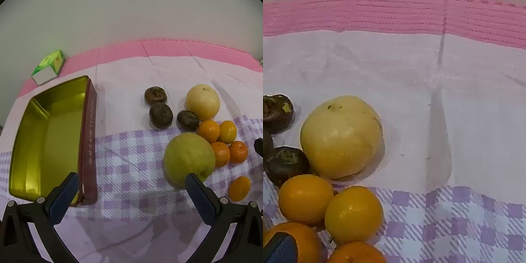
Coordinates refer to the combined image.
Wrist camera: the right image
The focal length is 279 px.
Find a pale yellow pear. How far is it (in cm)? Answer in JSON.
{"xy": [341, 136], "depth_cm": 18.7}
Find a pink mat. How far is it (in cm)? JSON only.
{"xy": [461, 18], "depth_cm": 38.1}
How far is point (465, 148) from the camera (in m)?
0.227
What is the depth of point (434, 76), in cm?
28.9
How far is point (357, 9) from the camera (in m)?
0.399
